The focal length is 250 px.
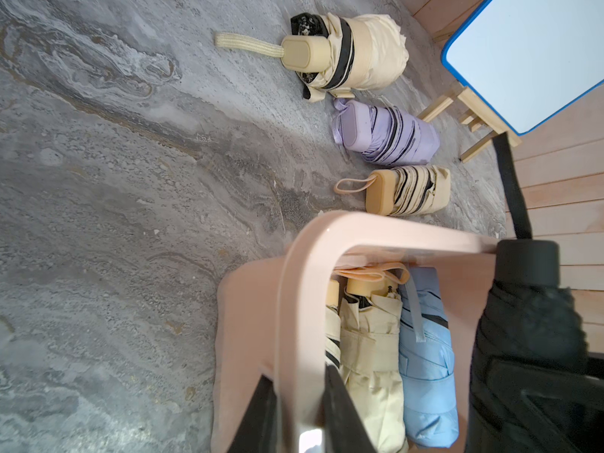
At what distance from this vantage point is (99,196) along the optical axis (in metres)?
0.164

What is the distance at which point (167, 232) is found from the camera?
18.5 centimetres

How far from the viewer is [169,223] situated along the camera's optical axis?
0.186 metres

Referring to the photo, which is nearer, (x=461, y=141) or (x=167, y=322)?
(x=167, y=322)

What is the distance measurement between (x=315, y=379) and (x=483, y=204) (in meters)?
0.629

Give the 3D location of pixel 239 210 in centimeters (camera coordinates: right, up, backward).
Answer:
(-5.5, 1.3, -22.0)

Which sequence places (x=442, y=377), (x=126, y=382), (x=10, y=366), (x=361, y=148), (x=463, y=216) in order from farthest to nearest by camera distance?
1. (x=463, y=216)
2. (x=361, y=148)
3. (x=442, y=377)
4. (x=126, y=382)
5. (x=10, y=366)

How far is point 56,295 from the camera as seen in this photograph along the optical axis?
5.77 inches

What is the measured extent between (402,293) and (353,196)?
0.126m

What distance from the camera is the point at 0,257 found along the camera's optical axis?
0.135m

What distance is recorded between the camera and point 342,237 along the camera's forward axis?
0.086 metres

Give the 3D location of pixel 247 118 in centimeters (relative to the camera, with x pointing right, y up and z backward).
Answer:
(-5.0, 9.2, -23.4)

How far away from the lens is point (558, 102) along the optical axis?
1.318 ft

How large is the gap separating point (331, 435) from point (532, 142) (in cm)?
86.2

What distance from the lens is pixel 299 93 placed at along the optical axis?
27.5 centimetres

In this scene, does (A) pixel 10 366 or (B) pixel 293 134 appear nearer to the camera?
(A) pixel 10 366

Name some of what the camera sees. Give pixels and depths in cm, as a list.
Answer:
- storage box (297, 314): 7.2 cm

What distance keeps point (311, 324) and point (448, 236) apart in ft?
0.302
